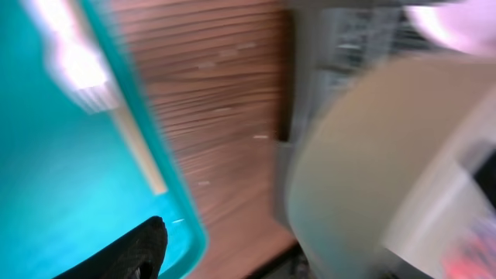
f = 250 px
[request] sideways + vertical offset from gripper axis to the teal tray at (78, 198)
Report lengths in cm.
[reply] 13.6 centimetres to the left, 5.8 centimetres down
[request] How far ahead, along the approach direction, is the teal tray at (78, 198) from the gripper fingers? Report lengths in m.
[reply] about 0.088 metres
